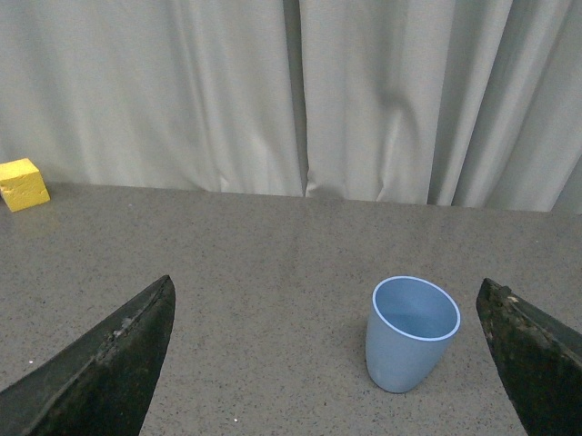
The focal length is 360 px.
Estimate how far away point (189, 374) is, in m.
0.371
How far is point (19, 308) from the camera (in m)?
0.430
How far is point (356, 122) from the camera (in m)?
0.618
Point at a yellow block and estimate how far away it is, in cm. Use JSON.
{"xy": [23, 184], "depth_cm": 59.5}
